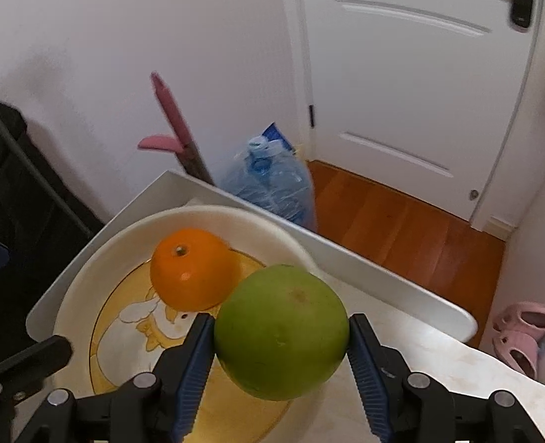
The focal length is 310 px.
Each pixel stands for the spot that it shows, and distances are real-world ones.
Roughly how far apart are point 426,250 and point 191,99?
95.2 cm

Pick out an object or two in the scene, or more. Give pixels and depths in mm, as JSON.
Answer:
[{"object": "large round green pomelo", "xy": [281, 332], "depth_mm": 92}]

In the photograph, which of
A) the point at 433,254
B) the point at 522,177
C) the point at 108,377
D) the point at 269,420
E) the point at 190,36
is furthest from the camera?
the point at 433,254

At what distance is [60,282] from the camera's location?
0.200 meters

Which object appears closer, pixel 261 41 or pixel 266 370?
pixel 266 370

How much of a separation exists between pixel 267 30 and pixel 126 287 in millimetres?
968

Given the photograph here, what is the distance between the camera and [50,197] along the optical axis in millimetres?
406

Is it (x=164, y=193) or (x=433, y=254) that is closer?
(x=164, y=193)

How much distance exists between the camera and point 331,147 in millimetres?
1296

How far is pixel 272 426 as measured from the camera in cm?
14.7

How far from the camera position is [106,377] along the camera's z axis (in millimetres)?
176

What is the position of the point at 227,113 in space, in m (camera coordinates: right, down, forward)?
(-0.145, -0.344, 0.926)

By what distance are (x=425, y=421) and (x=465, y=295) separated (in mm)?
1084

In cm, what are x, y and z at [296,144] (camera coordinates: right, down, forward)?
(10.5, -34.0, 131.9)

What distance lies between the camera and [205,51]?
0.743 m

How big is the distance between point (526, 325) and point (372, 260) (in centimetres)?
66.9

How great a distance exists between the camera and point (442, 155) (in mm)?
965

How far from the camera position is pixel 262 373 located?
0.301 feet
